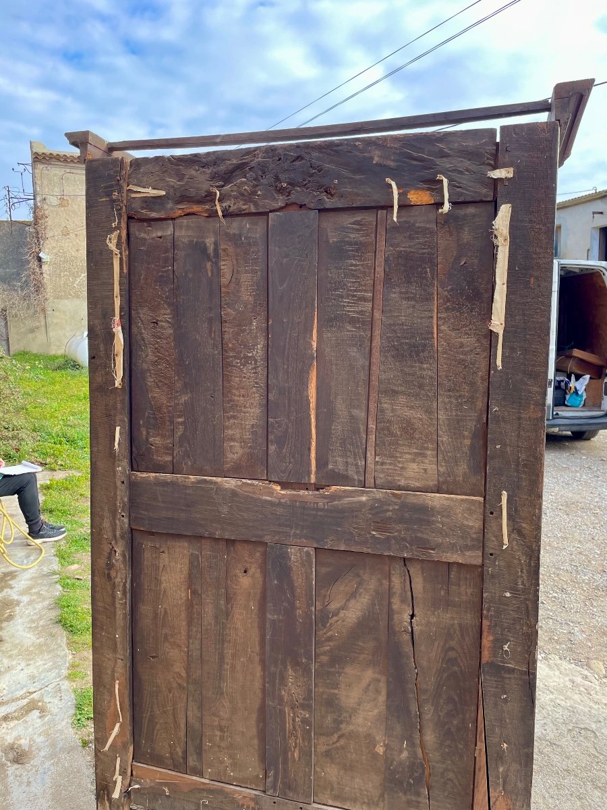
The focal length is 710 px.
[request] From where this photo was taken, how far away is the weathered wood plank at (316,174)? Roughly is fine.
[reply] 2.0 m
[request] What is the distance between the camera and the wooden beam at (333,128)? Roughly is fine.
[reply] 2.0 m
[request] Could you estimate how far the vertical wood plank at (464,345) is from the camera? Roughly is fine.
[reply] 1.9 m
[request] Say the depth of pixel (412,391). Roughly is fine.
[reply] 2.0 m
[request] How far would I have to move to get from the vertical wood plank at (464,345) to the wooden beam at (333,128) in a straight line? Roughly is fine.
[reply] 0.7 m
